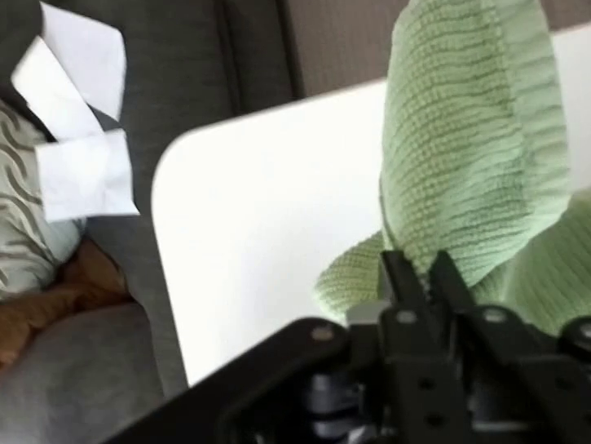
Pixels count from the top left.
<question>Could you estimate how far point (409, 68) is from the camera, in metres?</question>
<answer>0.168 metres</answer>
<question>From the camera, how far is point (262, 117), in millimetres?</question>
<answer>478 millimetres</answer>
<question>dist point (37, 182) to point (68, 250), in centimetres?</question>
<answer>15.8 centimetres</answer>
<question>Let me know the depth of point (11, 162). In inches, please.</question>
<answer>49.8 inches</answer>
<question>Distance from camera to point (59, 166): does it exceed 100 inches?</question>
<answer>nope</answer>
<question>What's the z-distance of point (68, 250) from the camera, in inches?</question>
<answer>51.4 inches</answer>
